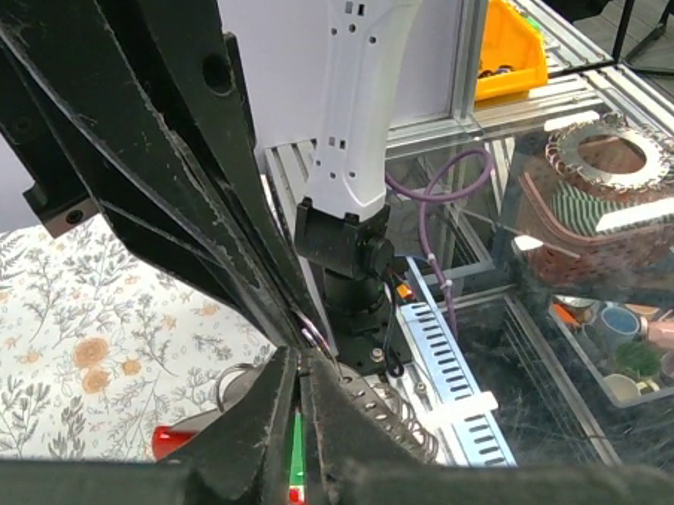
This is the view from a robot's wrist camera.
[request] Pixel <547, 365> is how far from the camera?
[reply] Estimated at 58.0 cm.
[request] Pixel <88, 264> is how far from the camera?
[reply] Estimated at 71.4 cm.
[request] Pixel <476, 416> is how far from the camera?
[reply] Estimated at 54.3 cm.
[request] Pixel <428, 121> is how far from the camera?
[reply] Estimated at 88.9 cm.
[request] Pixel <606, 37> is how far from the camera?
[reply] Estimated at 245.0 cm.
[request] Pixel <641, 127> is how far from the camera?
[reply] Estimated at 85.1 cm.
